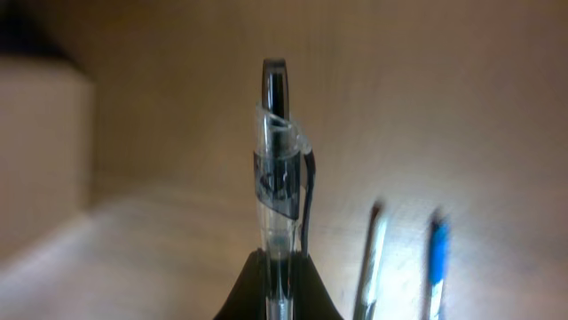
pixel <320, 298> distance from viewpoint: 6cm
camera-to-pixel <200, 279> distance: 28cm
pixel <293, 108> depth: 23cm
distance camera to pixel <16, 154>: 26cm
real distance pixel <184, 28> to pixel <320, 298>: 23cm
nearer of pixel <54, 274> and pixel <184, 28>: Pixel <184, 28>
